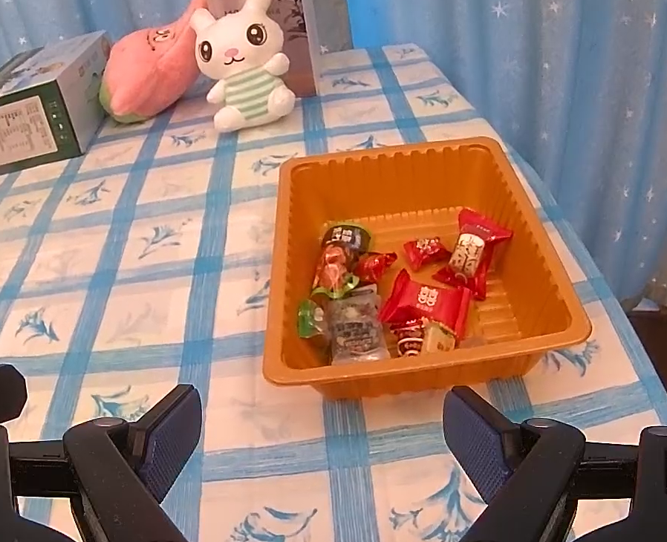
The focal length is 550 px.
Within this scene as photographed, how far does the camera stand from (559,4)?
81.1 cm

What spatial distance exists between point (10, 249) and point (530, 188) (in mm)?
619

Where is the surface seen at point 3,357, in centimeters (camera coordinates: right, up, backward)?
(-32.5, -8.7, -47.7)

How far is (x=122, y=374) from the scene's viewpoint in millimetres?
449

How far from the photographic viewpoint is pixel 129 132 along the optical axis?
2.655 ft

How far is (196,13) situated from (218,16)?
33mm

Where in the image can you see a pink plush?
(146, 73)

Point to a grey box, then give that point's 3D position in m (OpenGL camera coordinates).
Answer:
(298,25), at (-0.048, 0.347, -0.733)

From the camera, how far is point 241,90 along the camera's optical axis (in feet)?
2.335

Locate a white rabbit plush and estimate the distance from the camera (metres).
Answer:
[246,62], 0.693 metres

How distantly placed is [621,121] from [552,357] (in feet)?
2.633

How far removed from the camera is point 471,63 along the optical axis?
94.9cm

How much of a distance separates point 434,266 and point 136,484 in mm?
447

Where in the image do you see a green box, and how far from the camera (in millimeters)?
(31, 118), 718 millimeters

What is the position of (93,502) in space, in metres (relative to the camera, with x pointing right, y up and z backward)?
(-0.033, -0.032, -0.067)

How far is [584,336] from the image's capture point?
334 mm

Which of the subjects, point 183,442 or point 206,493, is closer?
point 183,442

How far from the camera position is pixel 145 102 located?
785 millimetres

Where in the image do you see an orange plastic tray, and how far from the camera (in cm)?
[527, 215], 43.7 cm

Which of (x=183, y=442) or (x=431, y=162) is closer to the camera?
(x=183, y=442)

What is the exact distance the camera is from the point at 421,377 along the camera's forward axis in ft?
1.235

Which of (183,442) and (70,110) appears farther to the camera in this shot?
(70,110)
